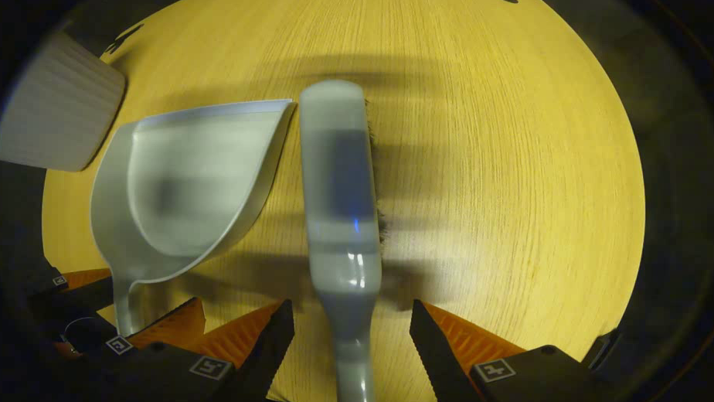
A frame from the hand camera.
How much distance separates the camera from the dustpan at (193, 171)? Approximately 16.9 cm.
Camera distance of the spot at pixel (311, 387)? Approximately 14.6 cm.
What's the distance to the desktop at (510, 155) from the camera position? Approximately 15.8 cm.
